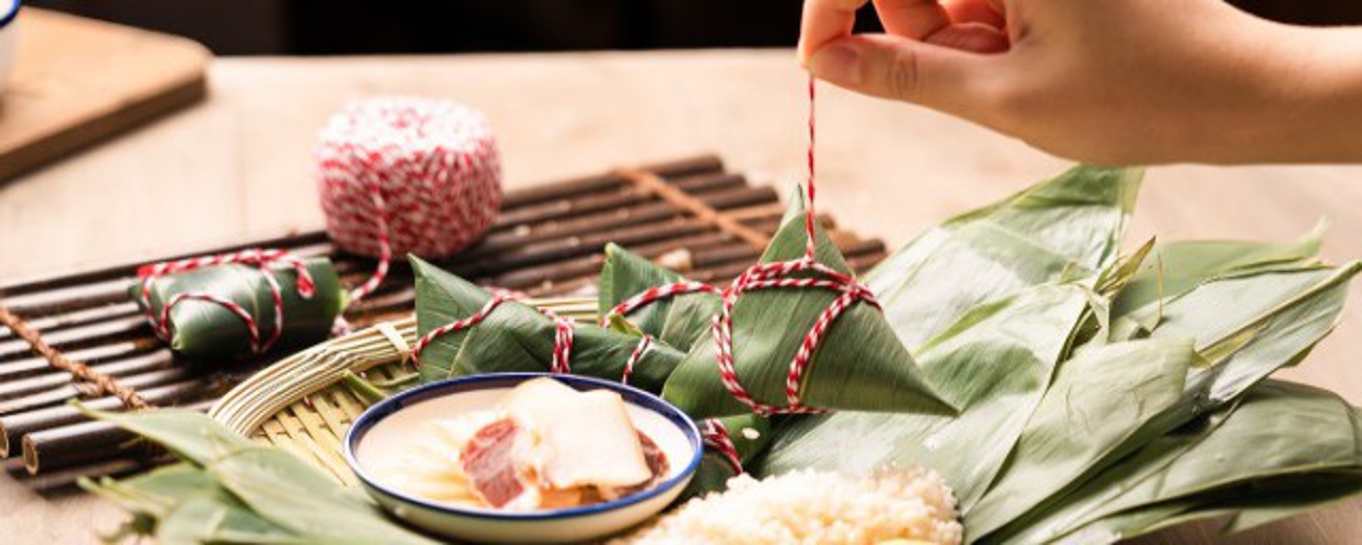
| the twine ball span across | 7.7 cm |
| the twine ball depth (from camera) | 112.1 cm |
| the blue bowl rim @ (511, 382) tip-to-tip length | 11.8 cm |
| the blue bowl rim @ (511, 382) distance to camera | 90.9 cm |
